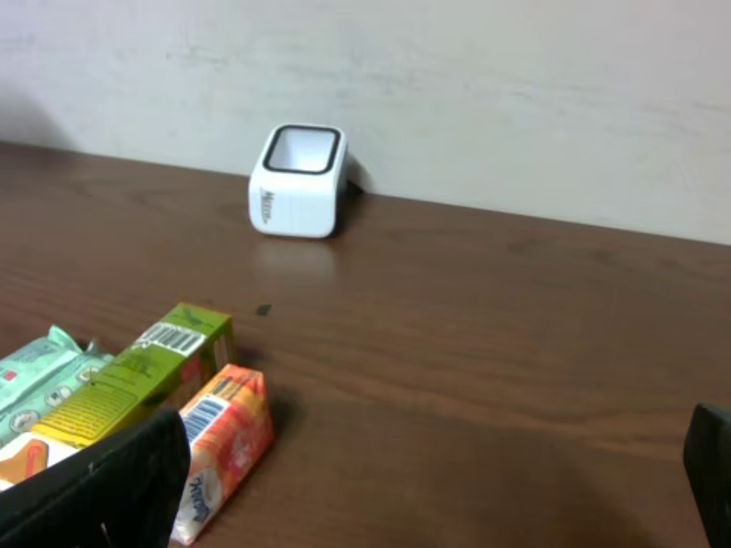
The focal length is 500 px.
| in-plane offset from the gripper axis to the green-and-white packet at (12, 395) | left by 224 millimetres; down by 98 millimetres |
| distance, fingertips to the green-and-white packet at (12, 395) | 281 millimetres |
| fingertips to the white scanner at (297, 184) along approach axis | 402 millimetres |
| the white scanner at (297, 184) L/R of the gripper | left |
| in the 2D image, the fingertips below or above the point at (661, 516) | above |
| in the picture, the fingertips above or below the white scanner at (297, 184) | below |
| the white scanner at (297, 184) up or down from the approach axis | down |
